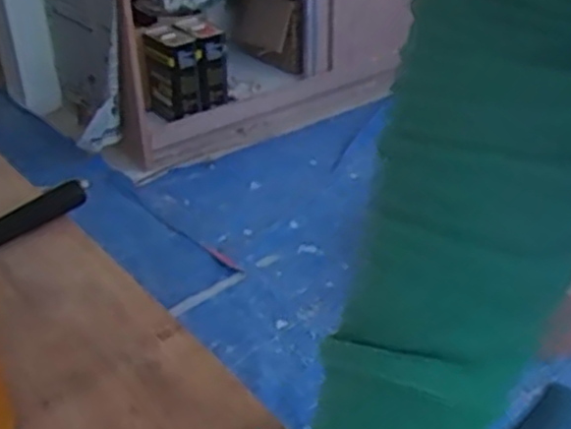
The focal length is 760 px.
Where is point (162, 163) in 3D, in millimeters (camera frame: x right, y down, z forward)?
(-336, -139, 2070)

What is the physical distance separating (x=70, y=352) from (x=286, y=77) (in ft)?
6.08

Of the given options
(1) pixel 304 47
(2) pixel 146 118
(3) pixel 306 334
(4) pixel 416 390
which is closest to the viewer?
(4) pixel 416 390

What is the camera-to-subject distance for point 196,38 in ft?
6.53

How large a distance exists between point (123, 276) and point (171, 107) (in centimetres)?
151.9

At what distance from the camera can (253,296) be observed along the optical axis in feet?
5.25

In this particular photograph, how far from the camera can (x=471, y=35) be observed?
321 millimetres

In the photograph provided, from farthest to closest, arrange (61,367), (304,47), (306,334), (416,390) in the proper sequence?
(304,47) → (306,334) → (61,367) → (416,390)

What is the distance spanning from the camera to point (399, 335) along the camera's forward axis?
0.30 meters

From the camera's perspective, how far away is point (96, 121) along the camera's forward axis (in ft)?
6.32

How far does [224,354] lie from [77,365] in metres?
0.95

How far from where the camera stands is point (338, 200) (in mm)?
1871

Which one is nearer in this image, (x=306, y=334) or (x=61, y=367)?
(x=61, y=367)

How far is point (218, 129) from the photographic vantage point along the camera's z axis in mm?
2172

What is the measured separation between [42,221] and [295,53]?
1.72m

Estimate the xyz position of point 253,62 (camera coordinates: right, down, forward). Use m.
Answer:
(-0.096, -0.444, 2.247)

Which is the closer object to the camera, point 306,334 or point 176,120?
point 306,334

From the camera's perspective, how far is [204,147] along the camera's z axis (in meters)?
2.15

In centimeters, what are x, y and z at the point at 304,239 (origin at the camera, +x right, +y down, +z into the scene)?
(4.1, 5.7, 175.6)

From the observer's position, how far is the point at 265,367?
55.15 inches

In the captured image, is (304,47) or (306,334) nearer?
(306,334)

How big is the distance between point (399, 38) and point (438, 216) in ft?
7.07

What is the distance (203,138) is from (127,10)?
0.45 meters
